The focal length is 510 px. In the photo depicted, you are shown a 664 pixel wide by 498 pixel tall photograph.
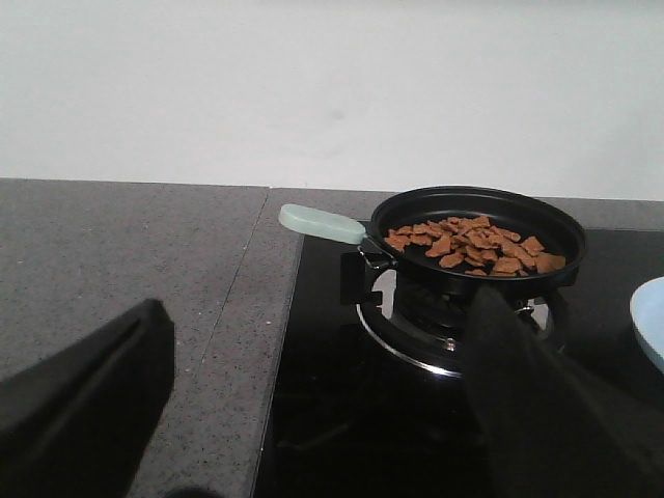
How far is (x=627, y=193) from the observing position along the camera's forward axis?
68.5 cm

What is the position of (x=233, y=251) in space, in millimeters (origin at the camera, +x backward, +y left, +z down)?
(-544, 106, 27)

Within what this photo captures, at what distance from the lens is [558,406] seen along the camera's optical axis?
80 millimetres

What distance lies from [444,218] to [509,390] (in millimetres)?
389

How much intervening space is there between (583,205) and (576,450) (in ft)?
2.17

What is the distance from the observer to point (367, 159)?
67.6 centimetres

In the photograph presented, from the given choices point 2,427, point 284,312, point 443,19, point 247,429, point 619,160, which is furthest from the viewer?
point 619,160

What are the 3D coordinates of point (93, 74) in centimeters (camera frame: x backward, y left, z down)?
(-63.4, 29.5, -18.8)

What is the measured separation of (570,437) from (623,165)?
2.262 ft

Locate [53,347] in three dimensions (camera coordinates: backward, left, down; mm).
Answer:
(-404, 220, 95)

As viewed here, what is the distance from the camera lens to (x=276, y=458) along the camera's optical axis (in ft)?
1.03

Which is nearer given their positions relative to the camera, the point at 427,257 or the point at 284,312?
the point at 427,257

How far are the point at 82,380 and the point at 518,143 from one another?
65.4 centimetres

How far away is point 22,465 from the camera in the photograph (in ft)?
0.21

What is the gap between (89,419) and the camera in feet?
0.25

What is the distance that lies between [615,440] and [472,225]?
1.255 ft

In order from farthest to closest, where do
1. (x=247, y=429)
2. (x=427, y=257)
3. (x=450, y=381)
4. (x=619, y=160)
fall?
(x=619, y=160), (x=427, y=257), (x=450, y=381), (x=247, y=429)

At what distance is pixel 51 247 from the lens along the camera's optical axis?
541mm

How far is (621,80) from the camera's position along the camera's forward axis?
24.12 inches

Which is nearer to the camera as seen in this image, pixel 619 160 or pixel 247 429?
pixel 247 429

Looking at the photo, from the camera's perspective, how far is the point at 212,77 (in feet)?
2.07

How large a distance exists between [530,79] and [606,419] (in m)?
0.61

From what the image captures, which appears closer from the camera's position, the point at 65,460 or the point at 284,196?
the point at 65,460
